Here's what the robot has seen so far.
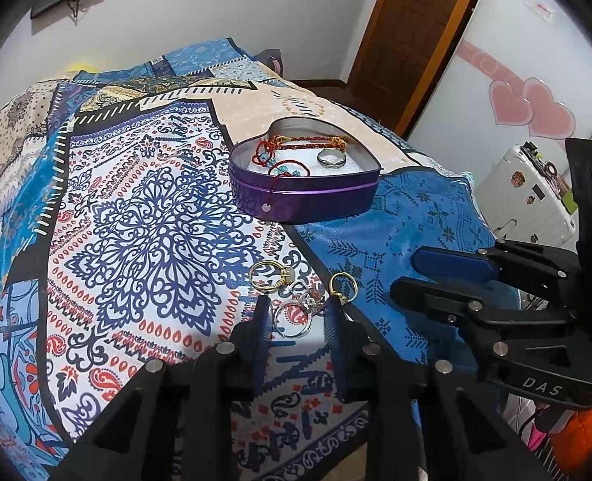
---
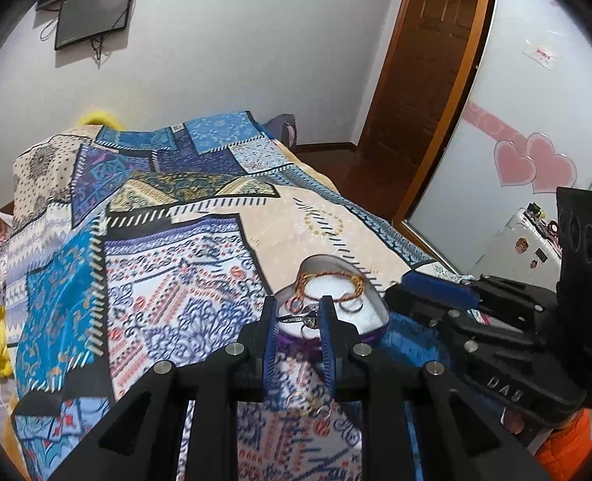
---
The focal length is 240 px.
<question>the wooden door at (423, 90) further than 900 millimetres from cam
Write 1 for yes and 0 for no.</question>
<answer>1</answer>
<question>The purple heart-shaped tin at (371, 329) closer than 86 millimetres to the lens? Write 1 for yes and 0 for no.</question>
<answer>0</answer>
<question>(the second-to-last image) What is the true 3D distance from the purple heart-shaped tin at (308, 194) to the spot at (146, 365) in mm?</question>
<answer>117 millimetres</answer>
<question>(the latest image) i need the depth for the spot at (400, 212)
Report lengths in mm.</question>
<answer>1231 millimetres</answer>
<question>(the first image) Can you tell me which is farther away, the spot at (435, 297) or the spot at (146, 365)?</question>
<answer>the spot at (435, 297)</answer>
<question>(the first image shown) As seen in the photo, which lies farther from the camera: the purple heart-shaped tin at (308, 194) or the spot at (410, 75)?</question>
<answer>the spot at (410, 75)</answer>
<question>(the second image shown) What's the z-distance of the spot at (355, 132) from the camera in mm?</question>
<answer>2020 millimetres</answer>
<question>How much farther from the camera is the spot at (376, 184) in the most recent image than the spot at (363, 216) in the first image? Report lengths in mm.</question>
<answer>1601 millimetres</answer>
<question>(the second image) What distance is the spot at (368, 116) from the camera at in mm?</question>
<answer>1841 millimetres</answer>
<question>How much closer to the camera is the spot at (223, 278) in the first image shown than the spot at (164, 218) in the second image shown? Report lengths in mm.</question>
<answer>120 millimetres</answer>
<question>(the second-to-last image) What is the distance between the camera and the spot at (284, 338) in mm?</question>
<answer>111 millimetres</answer>
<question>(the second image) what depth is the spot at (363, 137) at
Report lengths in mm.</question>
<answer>1968 millimetres</answer>
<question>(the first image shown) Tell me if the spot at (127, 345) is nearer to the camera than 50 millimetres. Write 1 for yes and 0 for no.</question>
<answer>0</answer>
